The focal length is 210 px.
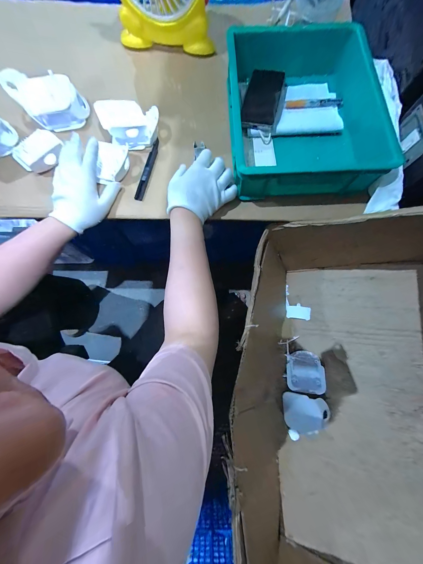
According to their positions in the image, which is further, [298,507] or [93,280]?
[93,280]

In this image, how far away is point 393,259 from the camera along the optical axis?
1.632ft

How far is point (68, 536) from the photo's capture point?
0.105 meters

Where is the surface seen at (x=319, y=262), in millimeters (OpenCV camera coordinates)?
(304, -54, 590)

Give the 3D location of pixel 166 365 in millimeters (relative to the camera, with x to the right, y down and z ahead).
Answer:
(-53, 99, 249)

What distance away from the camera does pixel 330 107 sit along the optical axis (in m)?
0.437

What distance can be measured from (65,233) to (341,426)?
728 mm

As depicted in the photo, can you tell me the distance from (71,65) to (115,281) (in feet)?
2.230

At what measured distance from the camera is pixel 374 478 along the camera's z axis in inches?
17.80

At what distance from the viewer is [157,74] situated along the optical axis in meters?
0.524

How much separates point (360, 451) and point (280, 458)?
0.182 metres

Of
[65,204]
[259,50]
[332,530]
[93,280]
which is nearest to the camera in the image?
[65,204]

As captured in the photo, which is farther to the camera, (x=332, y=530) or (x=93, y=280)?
(x=93, y=280)

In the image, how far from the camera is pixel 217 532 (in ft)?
1.856

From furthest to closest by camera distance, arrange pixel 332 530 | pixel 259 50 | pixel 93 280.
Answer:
pixel 93 280 > pixel 332 530 > pixel 259 50

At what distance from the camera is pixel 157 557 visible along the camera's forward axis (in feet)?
0.384

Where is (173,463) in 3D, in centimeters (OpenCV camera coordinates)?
(-2.8, 13.3, 15.3)

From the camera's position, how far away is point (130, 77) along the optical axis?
541mm

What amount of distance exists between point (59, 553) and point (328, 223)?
45.9 centimetres

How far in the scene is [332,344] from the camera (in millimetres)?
552

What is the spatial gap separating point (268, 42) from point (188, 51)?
0.707 feet

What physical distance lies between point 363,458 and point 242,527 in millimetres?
319

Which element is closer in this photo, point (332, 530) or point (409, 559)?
point (409, 559)
